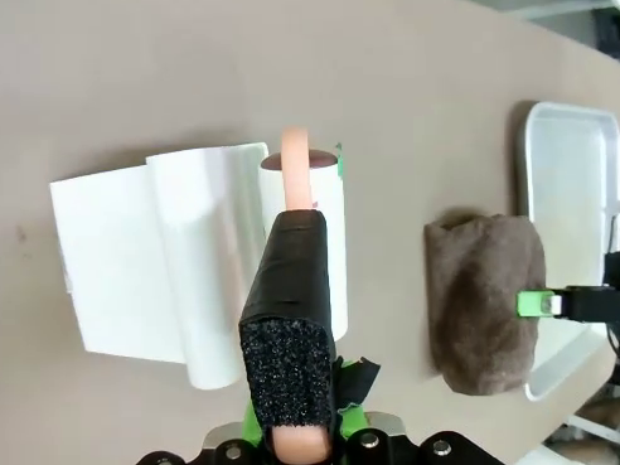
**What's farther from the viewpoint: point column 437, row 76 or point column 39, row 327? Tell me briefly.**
The more distant is point column 437, row 76.

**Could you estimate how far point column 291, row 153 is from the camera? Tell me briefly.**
16.3 centimeters.

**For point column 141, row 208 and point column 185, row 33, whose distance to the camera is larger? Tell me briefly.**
Looks like point column 185, row 33.

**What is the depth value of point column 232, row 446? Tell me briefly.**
Depth: 10.5 centimeters.

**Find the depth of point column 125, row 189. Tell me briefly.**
I'd say 21.0 centimeters.

